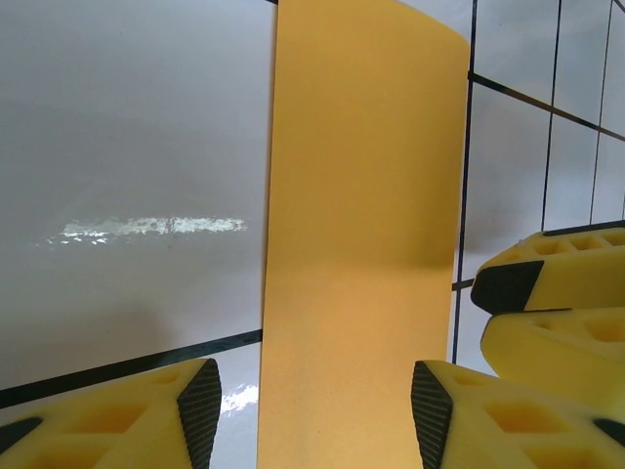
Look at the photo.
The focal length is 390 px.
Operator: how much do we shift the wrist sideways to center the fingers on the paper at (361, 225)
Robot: Right by 17 mm
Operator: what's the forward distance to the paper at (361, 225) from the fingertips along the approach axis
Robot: 61 mm
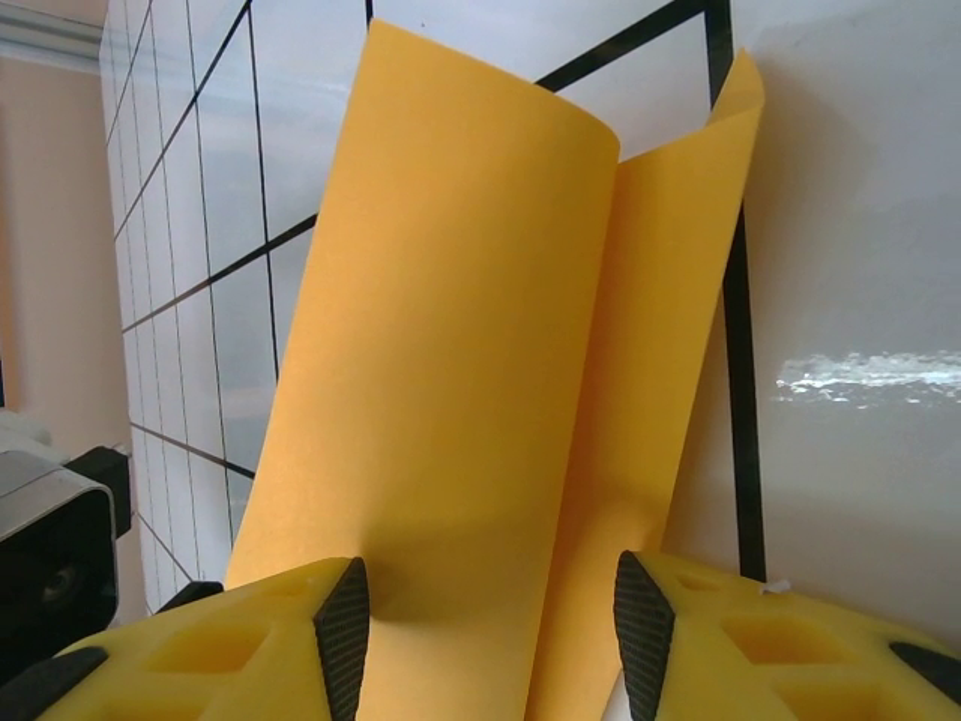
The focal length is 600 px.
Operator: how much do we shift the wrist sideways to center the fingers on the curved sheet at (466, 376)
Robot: Left by 4 mm
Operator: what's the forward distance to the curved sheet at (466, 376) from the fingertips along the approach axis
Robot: 12 mm
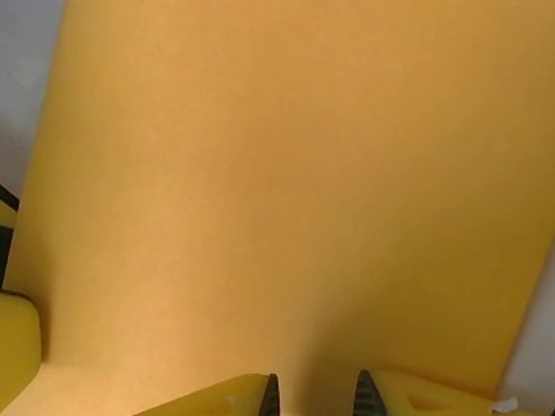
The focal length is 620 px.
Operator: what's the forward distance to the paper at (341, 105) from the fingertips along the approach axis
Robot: 14 mm
